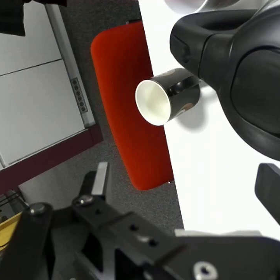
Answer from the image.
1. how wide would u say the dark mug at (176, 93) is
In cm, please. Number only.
8.1
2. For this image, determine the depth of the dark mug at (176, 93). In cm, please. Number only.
45.9
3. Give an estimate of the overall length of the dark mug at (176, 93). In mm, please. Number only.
125
